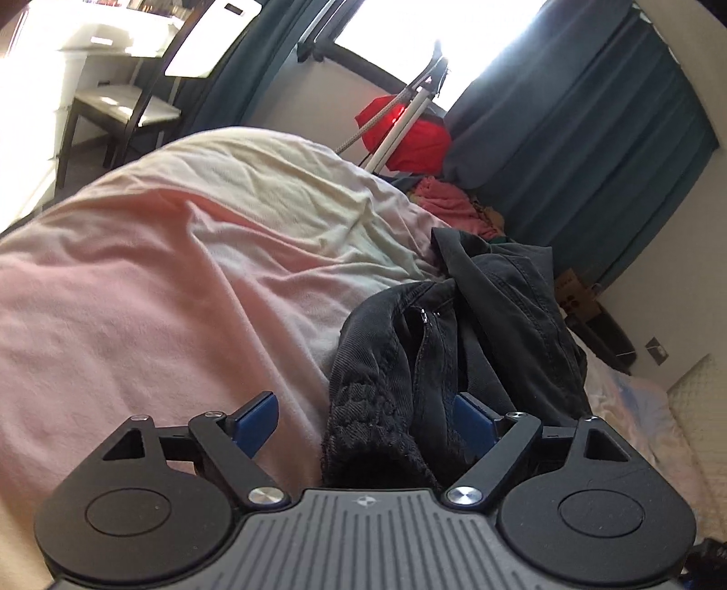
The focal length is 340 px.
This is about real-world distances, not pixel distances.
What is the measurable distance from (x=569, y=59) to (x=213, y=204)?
1.88 metres

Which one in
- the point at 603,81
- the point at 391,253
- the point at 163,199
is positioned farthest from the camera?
the point at 603,81

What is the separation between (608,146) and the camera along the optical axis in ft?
4.51

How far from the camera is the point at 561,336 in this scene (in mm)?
317

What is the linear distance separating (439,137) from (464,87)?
1.618 feet

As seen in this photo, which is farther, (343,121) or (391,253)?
(343,121)

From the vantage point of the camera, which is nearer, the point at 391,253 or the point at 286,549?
the point at 286,549

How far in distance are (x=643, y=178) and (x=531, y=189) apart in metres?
0.85

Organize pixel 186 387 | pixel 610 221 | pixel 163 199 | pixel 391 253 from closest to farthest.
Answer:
pixel 186 387, pixel 163 199, pixel 391 253, pixel 610 221

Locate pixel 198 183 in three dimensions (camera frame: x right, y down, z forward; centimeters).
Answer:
(-16.4, -13.1, 28.4)

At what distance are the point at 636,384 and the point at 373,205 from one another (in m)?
1.25

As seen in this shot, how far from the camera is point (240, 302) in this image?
206 mm

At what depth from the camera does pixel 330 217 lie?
0.39m

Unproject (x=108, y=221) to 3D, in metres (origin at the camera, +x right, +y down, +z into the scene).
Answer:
(-0.181, -0.068, 0.180)

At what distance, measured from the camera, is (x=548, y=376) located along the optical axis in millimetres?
292

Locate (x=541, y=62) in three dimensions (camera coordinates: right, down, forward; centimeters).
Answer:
(84.9, -125.8, 115.0)

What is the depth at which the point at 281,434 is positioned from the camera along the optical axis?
0.16m

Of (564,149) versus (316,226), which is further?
(564,149)

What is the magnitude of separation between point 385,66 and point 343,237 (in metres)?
1.57

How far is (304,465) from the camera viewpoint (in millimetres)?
153

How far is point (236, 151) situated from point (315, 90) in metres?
1.36

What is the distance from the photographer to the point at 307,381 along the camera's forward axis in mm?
189

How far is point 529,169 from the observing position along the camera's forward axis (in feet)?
4.95
